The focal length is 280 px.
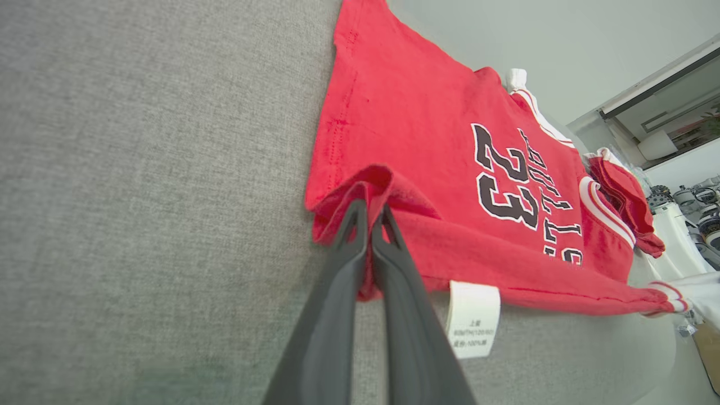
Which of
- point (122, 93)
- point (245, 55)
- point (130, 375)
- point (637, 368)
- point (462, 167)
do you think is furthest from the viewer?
point (637, 368)

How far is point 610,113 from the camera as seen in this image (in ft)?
10.960

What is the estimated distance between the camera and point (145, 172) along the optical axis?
0.107 m

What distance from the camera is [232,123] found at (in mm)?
135

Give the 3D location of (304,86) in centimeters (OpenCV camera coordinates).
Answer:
(-3.5, -6.6, 17.0)

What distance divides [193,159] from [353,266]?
0.299 ft

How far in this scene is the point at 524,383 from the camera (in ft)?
0.598

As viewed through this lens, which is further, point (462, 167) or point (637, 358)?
point (637, 358)

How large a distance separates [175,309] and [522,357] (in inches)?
8.52

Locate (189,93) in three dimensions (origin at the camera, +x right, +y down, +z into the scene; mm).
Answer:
(-83, -48, 129)

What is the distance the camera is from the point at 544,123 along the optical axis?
1.211 ft

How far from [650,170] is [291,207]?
4086mm

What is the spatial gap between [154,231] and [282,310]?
0.060 metres

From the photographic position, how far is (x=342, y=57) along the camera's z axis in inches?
7.49

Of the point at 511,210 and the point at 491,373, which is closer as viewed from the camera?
the point at 491,373

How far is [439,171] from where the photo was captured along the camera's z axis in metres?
0.207

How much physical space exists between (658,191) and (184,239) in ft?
12.785

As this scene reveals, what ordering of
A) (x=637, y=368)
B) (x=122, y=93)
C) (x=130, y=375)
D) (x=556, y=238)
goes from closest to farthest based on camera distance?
(x=130, y=375)
(x=122, y=93)
(x=556, y=238)
(x=637, y=368)

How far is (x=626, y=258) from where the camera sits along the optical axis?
11.62 inches

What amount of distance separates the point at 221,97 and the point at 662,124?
17.203 ft

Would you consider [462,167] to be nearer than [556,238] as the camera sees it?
Yes

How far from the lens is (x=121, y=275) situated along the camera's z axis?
0.092 meters

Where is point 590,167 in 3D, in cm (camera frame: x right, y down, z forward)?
(38.2, -4.1, 44.6)
